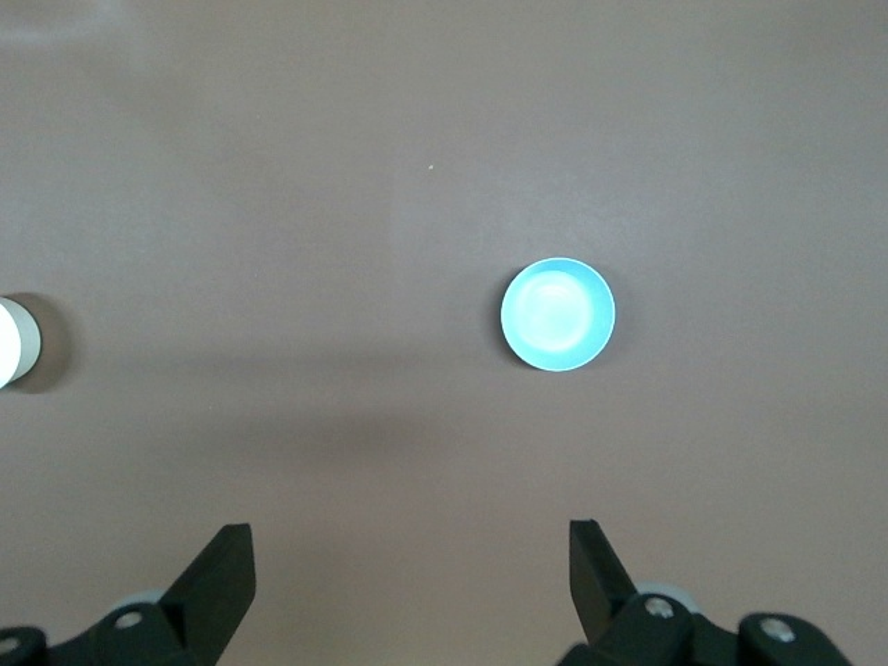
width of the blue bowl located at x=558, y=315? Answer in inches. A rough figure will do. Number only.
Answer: 5
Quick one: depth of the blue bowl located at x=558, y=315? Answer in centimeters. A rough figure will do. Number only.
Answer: 61
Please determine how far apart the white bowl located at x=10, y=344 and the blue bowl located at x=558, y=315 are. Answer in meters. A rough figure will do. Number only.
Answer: 0.59
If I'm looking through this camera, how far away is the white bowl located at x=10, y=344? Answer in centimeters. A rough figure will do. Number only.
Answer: 57
